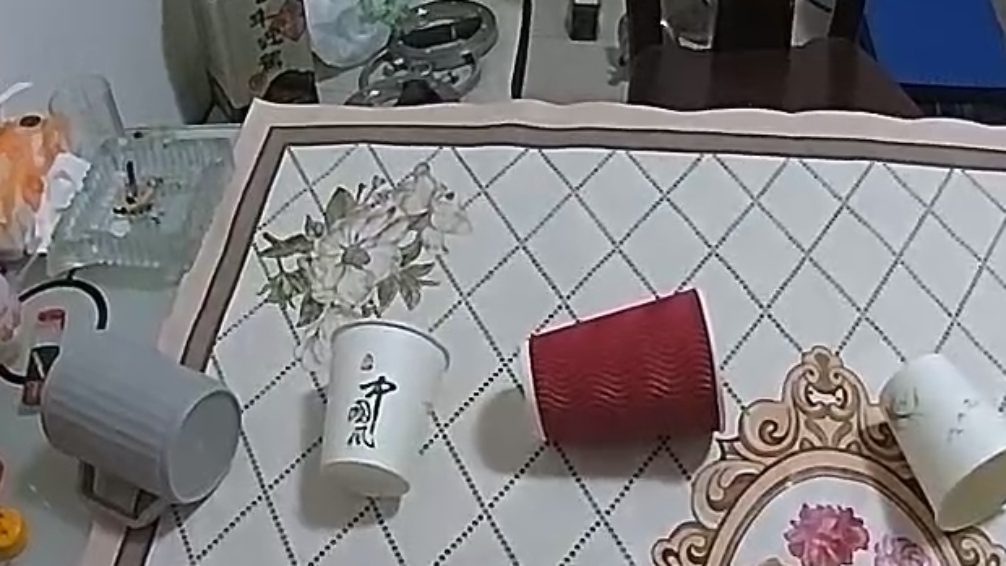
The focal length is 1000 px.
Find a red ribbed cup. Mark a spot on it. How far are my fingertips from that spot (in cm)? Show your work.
Where the fingertips would meet: at (480, 563), depth: about 13.1 cm
Red ribbed cup: at (623, 370), depth: about 55.2 cm
Forward = object depth - fingertip depth = 55.2 - 13.1 = 42.1 cm
Right of the fingertips: about 7.9 cm
Down from the fingertips: about 0.2 cm
Distance = sqrt(forward^2 + right^2 + down^2) = sqrt(42.1^2 + 7.9^2 + 0.2^2) = 42.8 cm
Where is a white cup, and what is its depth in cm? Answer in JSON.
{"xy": [959, 438], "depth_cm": 50.7}
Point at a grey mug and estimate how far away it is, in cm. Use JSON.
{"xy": [140, 422], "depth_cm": 54.8}
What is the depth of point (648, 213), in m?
0.72
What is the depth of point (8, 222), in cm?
72.6
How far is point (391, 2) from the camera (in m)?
1.37
